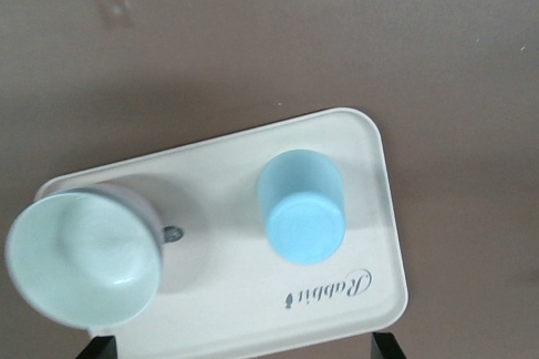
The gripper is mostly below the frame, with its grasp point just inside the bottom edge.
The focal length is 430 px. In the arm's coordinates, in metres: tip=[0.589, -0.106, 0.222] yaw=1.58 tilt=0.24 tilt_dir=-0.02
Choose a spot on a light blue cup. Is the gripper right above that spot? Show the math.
Light blue cup: pixel (300, 186)
Going straight down, the gripper lands at: (261, 178)
Error right in the picture ≈ 0.028 m
Error up in the picture ≈ 0.016 m
Picture right, in the arm's axes = (cos(yaw), sin(yaw)) = (cos(1.58), sin(1.58)) = (-0.009, 1.000)
Picture up, in the arm's axes = (-sin(yaw), cos(yaw)) = (-1.000, -0.009)
Move = error right × picture right + error up × picture up = 0.028 × (-0.009, 1.000) + 0.016 × (-1.000, -0.009) = (-0.016, 0.028) m
New position = tip + move = (0.589, -0.106) + (-0.016, 0.028) = (0.573, -0.078) m
Length of the move = √((-0.016)² + 0.028²) = 0.032 m
Lined up (within 0.02 m)? 0.032 ≥ 0.02, so no
